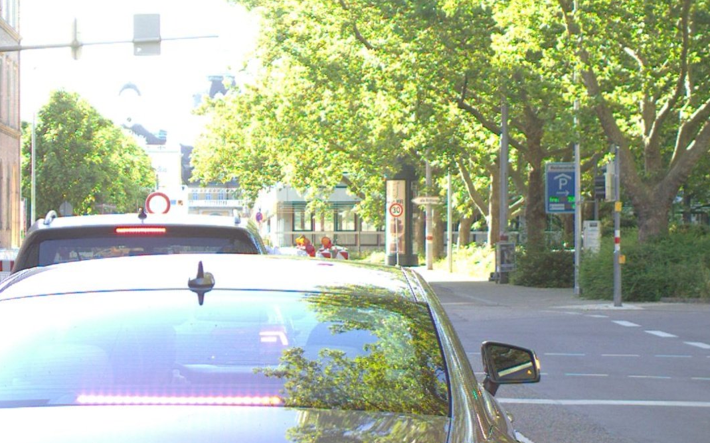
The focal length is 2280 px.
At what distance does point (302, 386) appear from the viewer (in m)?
5.75

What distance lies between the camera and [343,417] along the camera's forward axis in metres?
5.36

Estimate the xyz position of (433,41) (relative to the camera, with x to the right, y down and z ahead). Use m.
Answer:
(2.27, -5.23, 66.62)

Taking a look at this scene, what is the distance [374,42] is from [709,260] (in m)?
23.8

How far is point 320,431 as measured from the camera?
5.21 meters

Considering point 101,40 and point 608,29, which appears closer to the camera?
point 101,40

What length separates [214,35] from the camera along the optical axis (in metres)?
47.8

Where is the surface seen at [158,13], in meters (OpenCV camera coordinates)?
(-4.14, -4.37, 47.94)

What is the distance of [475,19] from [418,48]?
2337 millimetres

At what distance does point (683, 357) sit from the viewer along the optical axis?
28429mm

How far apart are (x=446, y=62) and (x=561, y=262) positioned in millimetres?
6859

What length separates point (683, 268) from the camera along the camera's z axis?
51246mm

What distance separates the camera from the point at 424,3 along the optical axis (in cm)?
6702

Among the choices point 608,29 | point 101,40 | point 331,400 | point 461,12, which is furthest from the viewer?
point 461,12

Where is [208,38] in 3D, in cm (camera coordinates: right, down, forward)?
(-308, -383, 4782)

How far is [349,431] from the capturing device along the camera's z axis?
5.06 metres

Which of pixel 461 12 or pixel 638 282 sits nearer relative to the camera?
pixel 638 282

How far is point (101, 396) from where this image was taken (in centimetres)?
575

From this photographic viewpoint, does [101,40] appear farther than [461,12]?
No

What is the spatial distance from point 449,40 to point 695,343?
118 feet

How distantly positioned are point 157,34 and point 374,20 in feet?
79.9

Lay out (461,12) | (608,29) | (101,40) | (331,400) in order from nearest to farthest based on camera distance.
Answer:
(331,400)
(101,40)
(608,29)
(461,12)

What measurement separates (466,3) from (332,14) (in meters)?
7.07
